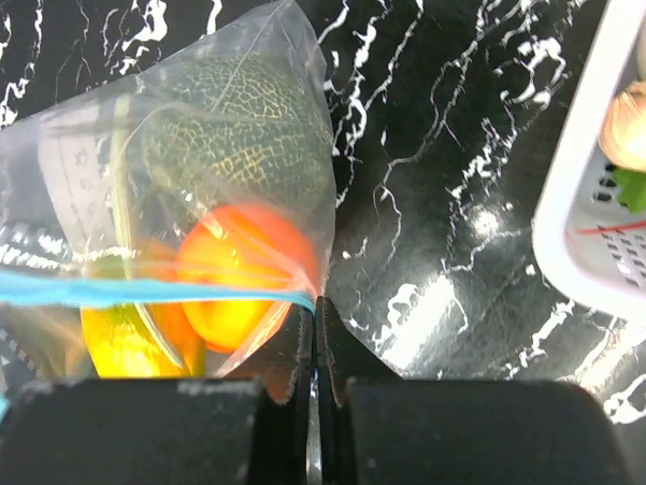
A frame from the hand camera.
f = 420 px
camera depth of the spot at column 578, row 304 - 296 millimetres
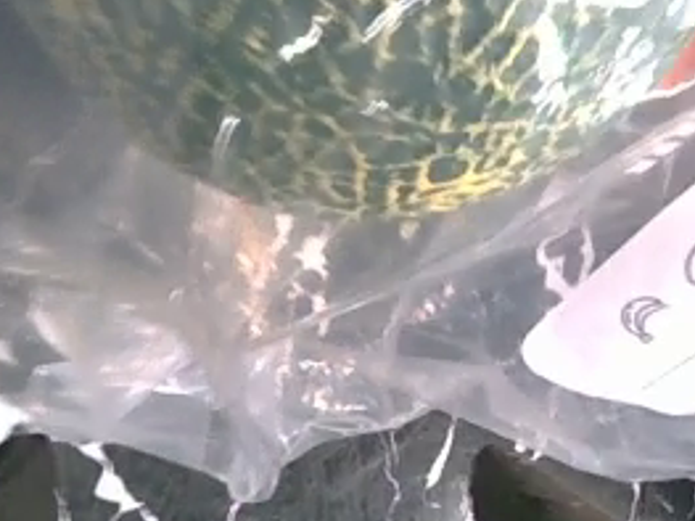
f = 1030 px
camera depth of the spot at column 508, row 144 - 133 millimetres
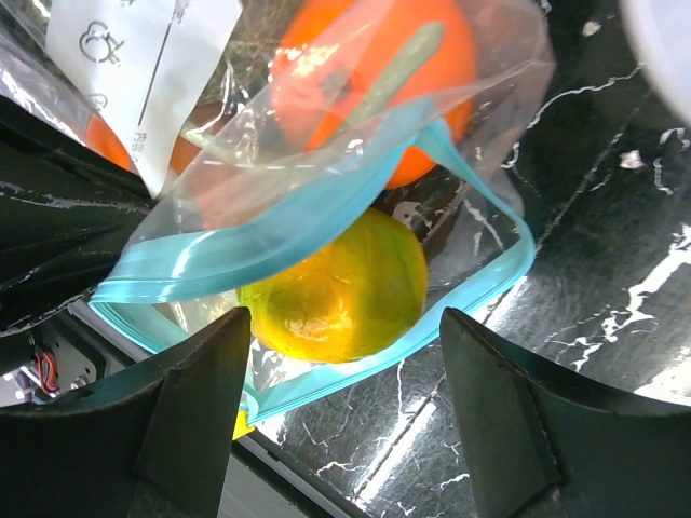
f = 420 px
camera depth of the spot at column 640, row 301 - 167 millimetres
